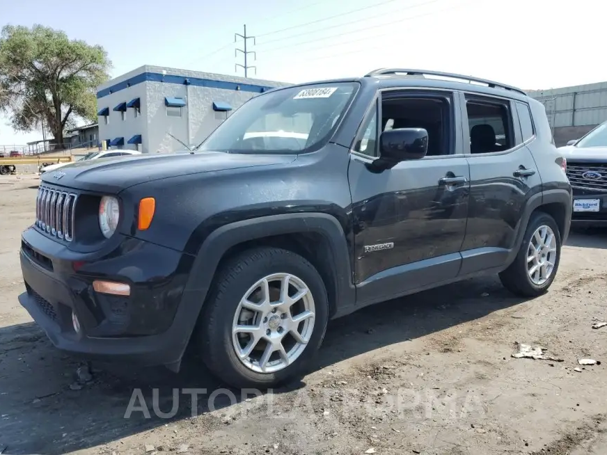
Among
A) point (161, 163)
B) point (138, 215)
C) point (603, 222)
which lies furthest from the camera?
point (603, 222)

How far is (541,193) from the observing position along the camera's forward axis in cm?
485

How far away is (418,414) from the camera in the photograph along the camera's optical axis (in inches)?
116

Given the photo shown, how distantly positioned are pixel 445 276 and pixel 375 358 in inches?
35.2

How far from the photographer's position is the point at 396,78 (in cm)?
399

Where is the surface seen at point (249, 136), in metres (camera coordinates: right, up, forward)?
(-0.41, 0.69, 4.10)

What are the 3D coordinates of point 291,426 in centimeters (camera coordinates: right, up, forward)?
(-6, -104, 280)

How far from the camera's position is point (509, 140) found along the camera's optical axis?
482 centimetres

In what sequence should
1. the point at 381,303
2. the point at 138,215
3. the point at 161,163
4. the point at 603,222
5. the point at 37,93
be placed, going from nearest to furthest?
1. the point at 138,215
2. the point at 161,163
3. the point at 381,303
4. the point at 603,222
5. the point at 37,93

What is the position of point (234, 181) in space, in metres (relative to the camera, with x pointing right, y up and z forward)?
(-0.38, 0.26, 2.98)

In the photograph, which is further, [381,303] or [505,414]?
[381,303]

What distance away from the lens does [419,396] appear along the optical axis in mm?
3150

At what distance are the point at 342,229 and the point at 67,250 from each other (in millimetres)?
1570

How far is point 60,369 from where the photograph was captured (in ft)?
11.5

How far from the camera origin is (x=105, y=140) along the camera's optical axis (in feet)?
117

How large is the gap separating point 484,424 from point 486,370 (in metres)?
0.75

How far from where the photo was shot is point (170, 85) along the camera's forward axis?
29216mm

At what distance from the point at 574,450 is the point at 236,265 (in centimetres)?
193

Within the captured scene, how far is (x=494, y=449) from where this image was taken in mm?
2592

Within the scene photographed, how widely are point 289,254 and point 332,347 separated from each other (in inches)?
43.2

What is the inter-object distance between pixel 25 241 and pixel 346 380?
223 cm

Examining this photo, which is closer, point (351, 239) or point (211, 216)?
point (211, 216)

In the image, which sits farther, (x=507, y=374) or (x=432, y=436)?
(x=507, y=374)
